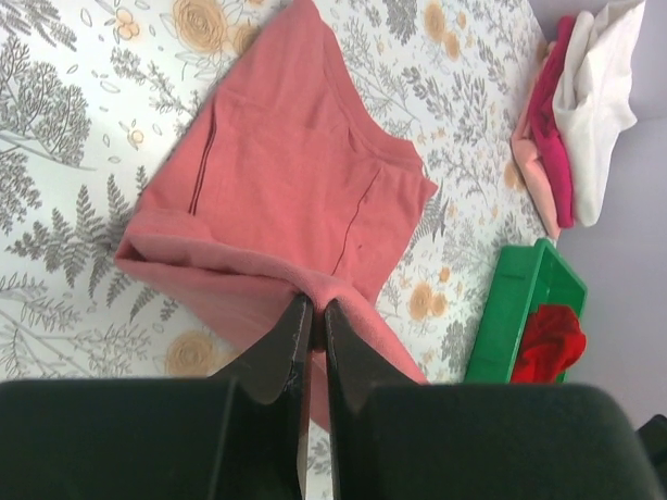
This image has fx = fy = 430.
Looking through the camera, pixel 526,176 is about 64.6cm away.
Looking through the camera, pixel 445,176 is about 51.9cm away.
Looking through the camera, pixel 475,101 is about 54.6cm away.
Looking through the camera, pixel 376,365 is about 8.6cm away.
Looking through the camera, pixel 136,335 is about 28.0cm away.
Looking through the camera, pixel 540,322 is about 67.4cm away.
